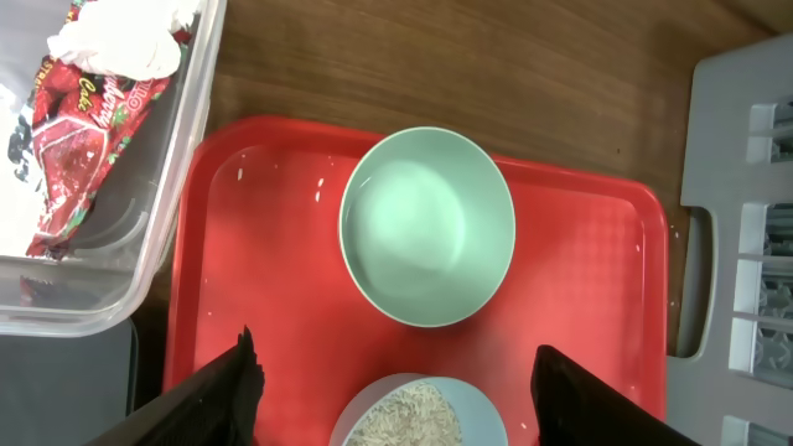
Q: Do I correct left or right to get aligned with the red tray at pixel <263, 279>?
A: Left
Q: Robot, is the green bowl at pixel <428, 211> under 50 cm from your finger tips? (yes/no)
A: Yes
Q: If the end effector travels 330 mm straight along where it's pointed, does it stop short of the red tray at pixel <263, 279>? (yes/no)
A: No
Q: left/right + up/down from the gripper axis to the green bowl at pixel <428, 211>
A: Right 2.3 cm, down 4.8 cm
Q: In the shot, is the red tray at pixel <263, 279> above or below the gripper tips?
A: Above
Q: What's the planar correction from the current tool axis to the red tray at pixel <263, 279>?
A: Left 8.2 cm, down 6.6 cm
